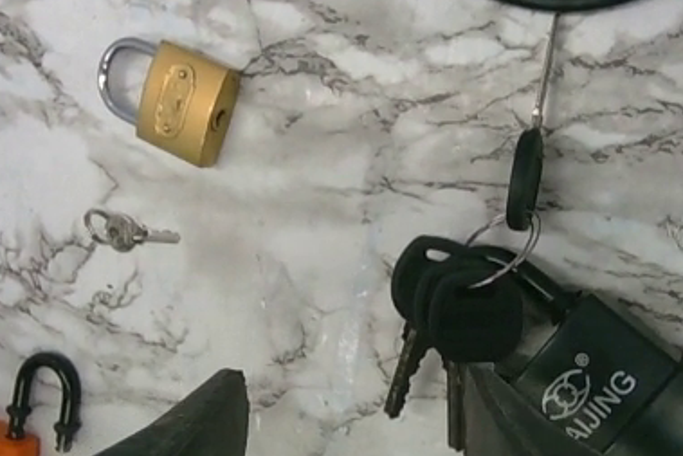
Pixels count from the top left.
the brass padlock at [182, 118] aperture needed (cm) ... 3.6
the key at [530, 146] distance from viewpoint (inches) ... 7.8
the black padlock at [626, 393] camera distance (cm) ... 19.0
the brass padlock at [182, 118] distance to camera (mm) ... 248
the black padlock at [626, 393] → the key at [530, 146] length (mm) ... 73
